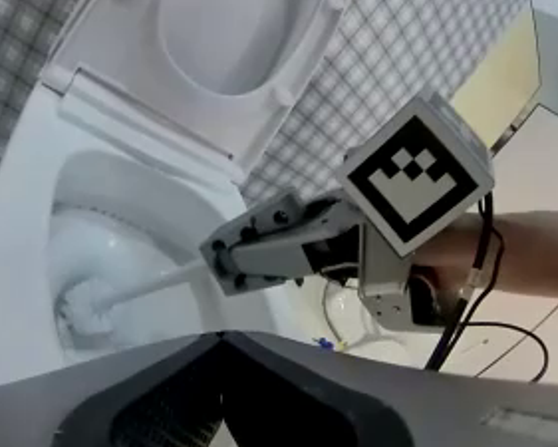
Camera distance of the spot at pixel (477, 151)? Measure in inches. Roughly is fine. I'd say 6 inches.
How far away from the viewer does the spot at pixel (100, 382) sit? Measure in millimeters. It's about 70 millimeters away.
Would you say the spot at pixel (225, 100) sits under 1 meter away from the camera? yes
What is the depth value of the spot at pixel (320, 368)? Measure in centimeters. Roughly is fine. The camera is 9 centimeters from the spot at pixel (320, 368).
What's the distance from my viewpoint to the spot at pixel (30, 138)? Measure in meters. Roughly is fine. Around 0.22 meters.
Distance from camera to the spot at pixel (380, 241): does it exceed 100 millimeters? yes
